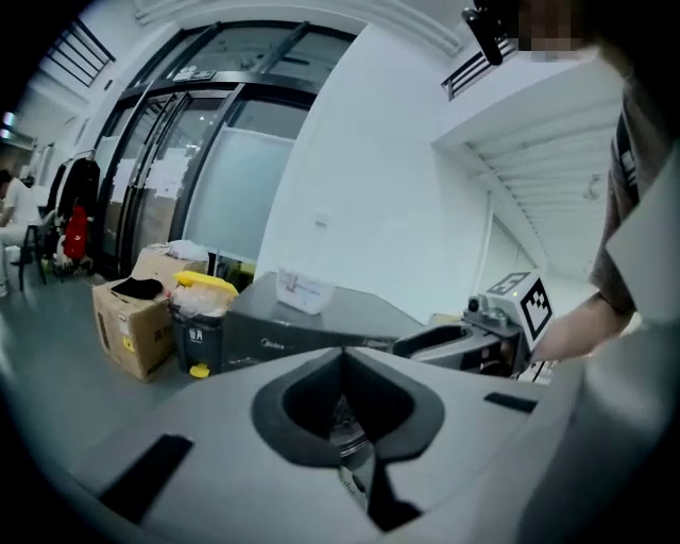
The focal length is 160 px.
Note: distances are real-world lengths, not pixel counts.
Measured point to point, the spot at (330, 133) and the spot at (298, 171) are 44.6 centimeters apart.
Along the camera's viewing axis, the spot at (482, 242) is 165.8 centimeters out.
The z-distance from the camera to the spot at (384, 321) is 47.9 centimeters.
